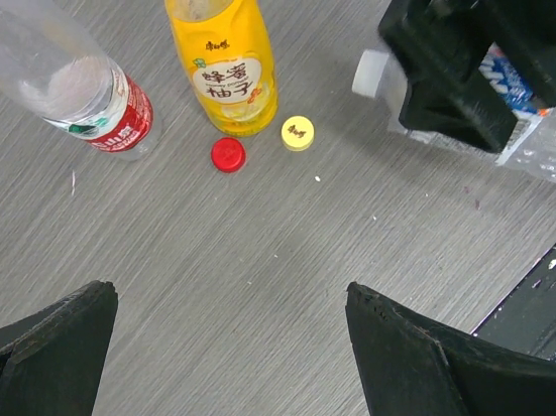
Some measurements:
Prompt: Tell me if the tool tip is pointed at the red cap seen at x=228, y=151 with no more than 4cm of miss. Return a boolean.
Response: false

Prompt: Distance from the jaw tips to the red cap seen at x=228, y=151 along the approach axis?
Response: 21.4cm

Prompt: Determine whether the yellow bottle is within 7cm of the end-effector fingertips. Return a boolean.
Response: false

